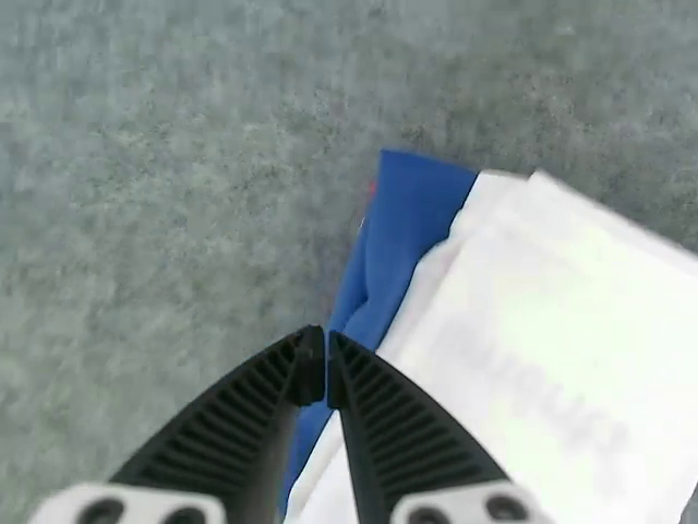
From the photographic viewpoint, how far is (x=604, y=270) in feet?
0.590

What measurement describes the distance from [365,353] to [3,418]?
0.188 meters

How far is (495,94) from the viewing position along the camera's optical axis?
230 mm

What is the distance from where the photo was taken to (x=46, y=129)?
0.686 feet

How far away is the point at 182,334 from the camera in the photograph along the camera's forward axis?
221mm

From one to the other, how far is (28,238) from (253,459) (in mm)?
180

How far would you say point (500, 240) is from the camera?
0.605ft

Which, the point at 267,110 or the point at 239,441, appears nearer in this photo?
the point at 239,441

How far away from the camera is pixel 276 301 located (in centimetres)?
22.5

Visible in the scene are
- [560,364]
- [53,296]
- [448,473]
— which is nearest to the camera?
[448,473]

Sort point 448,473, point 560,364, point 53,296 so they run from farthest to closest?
point 53,296
point 560,364
point 448,473

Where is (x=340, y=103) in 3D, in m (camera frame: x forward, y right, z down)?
(0.222, -0.008, -0.072)

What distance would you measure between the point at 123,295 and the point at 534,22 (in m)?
0.225

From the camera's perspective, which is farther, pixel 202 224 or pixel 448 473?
pixel 202 224

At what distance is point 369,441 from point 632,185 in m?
0.209

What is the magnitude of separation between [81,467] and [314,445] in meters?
0.111

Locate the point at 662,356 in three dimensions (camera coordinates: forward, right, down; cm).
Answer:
(18.1, 11.1, 3.4)

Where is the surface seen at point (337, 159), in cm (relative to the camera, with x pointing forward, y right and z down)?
(22.4, -1.0, -4.7)

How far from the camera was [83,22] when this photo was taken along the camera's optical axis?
0.209m

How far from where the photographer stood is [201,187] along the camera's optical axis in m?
0.218

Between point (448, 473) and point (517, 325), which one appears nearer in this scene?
point (448, 473)

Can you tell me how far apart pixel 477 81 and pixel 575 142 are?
56 millimetres

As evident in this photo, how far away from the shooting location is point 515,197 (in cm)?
18.6
